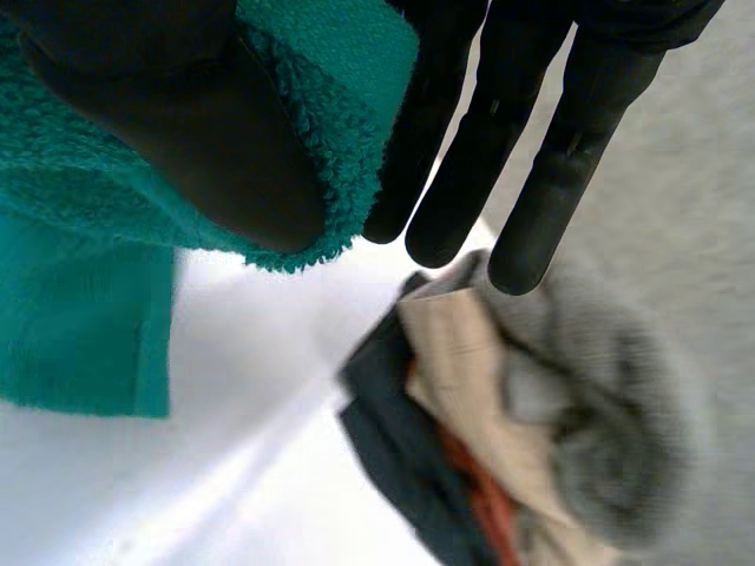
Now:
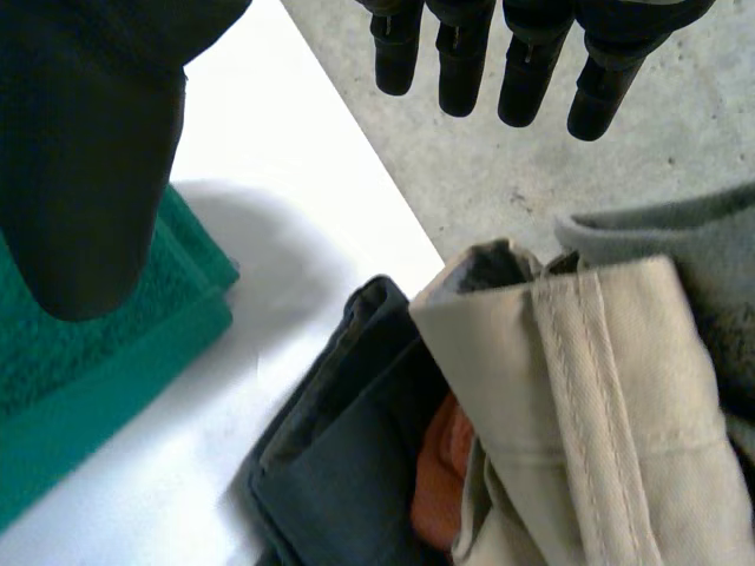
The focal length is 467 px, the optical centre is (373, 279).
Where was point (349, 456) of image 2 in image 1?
[379, 360]
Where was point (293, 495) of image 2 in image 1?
[356, 372]
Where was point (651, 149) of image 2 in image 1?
[655, 146]
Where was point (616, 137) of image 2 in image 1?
[625, 138]
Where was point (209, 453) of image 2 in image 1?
[327, 360]
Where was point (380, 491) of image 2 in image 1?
[392, 374]
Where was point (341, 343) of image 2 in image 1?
[393, 311]
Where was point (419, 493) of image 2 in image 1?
[410, 376]
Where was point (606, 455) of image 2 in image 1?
[444, 354]
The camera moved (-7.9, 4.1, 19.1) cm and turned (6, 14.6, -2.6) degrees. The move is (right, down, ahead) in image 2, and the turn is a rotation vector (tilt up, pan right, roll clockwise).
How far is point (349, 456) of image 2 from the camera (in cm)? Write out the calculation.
Same point in image 1: (379, 360)
Lens distortion: small
Without the rotation = (379, 360) rotated by (-6, -14.6, 2.6) degrees = (251, 413)
Shift in x = 251 - 349 = -98 px
Pixels from centre = 251 - 373 = -122 px
Depth = (focal length * move right - pixels from centre * move ahead) / shift = (467 * (-7.9) - (-122) * 19.1) / (-98) = (-3689.3 - (-2330.2)) / (-98) = -1359.1 / (-98) = 13.9 cm
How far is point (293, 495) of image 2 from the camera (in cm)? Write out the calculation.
Same point in image 1: (356, 372)
Lens distortion: small
Without the rotation = (356, 372) rotated by (-6, -14.6, 2.6) degrees = (225, 426)
Shift in y = 426 - 495 = -69 px
Pixels from centre = 426 - 279 = 147 px
Depth = (focal length * move down - pixels from centre * move ahead) / shift = (467 * 4.1 - 147 * 19.1) / (-69) = (1914.7 - 2807.7) / (-69) = -893 / (-69) = 12.9 cm
